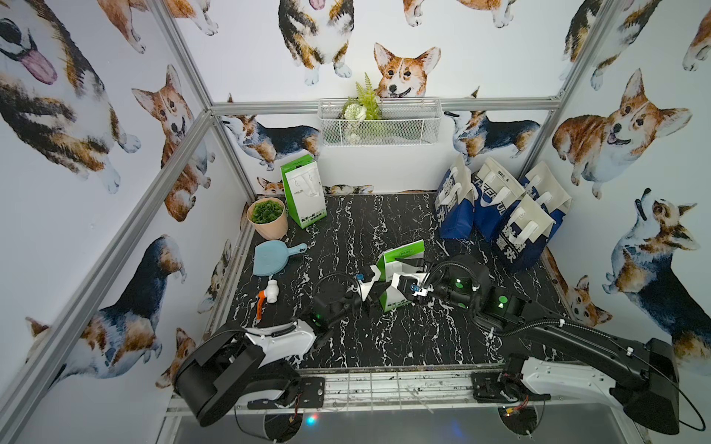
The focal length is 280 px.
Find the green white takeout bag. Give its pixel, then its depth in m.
(302, 184), 0.970 m
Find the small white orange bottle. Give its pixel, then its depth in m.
(271, 293), 0.910 m
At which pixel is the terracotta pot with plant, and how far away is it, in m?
(268, 215), 1.036 m
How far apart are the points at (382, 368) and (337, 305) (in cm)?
30.5
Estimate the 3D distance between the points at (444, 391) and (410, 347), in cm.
14.2
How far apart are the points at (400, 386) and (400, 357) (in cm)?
7.4
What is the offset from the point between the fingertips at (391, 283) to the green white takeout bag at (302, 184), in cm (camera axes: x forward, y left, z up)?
18.3, 29.9, 30.5
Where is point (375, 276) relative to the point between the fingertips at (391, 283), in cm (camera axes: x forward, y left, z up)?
-10.2, 4.6, 3.9
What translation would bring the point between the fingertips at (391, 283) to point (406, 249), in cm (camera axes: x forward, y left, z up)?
-4.8, -3.7, 10.2
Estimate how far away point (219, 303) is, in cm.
97.2
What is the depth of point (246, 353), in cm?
44.4
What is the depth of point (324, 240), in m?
1.09
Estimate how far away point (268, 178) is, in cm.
118.5
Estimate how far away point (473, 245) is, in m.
1.07
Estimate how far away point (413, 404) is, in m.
0.74
